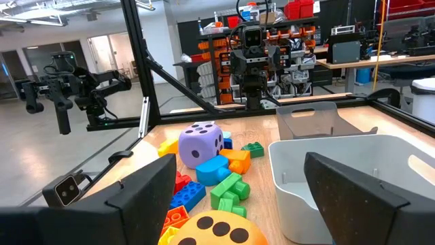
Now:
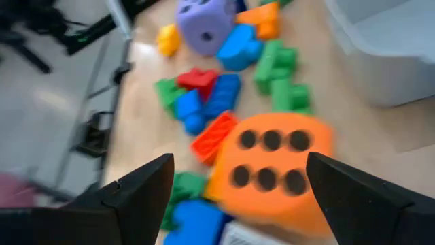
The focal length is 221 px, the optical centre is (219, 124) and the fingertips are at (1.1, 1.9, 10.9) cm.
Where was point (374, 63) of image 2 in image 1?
[283, 199]
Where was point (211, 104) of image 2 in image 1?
[176, 198]
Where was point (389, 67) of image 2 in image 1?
[289, 203]
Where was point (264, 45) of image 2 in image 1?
[230, 174]
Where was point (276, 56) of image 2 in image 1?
[234, 183]
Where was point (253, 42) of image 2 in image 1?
[224, 169]
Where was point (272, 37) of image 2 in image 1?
[238, 171]
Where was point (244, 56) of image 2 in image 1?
[214, 175]
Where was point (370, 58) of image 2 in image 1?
[281, 194]
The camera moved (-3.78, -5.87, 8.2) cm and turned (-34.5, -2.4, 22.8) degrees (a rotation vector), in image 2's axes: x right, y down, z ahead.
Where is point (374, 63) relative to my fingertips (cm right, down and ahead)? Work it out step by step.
Same point in image 1: (283, 199)
Lens distortion: small
With the camera's turn undone = (283, 199) rotated by (34.5, 2.4, -22.8) degrees = (292, 31)
Parallax in x = 292 - 374 = -82 px
Pixels from centre = 292 - 219 = 73 px
Depth = (focal length * move right - pixels from centre * move ahead) / parallax = (221 * (-3.78) - 73 * 8.2) / (-82) = (-835.38 - 598.6) / (-82) = -1433.98 / (-82) = 17.5 cm
Right of the camera ≈ 12.5 cm
Down from the camera ≈ -4.8 cm
From the fingertips = (right, down, depth) - fingertips = (12.5, -4.8, 17.5) - (1.1, 1.9, 10.9) = (11.4, -6.7, 6.6) cm
Between the fingers? no
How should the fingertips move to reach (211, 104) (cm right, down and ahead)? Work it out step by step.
Same point in image 1: (176, 198)
Lens distortion: small
With the camera's turn undone = (176, 198) rotated by (34.5, 2.4, -22.8) degrees = (191, 73)
Parallax in y = 73 - 104 = -31 px
Pixels from centre = 73 - 124 = -51 px
Depth = (focal length * move down - pixels from centre * move ahead) / parallax = (221 * (-5.87) - (-51) * 8.2) / (-31) = (-1297.27 - (-418.2)) / (-31) = -879.07 / (-31) = 28.4 cm
Right of the camera = (x - centre x) * depth / focal length = (211 - 219) * 28.4 / 221 = -1.0 cm
Down from the camera = (y - centre y) * depth / focal length = (104 - 124) * 28.4 / 221 = -2.6 cm
From the fingertips = (right, down, depth) - fingertips = (-1.0, -2.6, 28.4) - (1.1, 1.9, 10.9) = (-2.1, -4.5, 17.5) cm
Between the fingers? no
